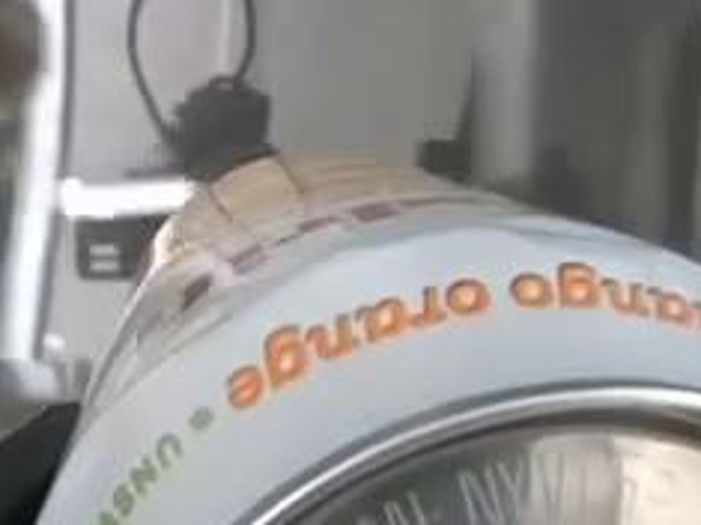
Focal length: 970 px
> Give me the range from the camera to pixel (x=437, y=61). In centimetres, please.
I'd say 29.5 cm.
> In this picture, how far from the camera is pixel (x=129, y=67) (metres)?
I'd say 0.284 m.
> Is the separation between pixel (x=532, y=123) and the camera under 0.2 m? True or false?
false
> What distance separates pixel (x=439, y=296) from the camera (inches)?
Its depth is about 2.4 in.
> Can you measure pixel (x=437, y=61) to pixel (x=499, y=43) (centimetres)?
I get 2.0 cm.
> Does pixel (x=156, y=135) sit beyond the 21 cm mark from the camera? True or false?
true
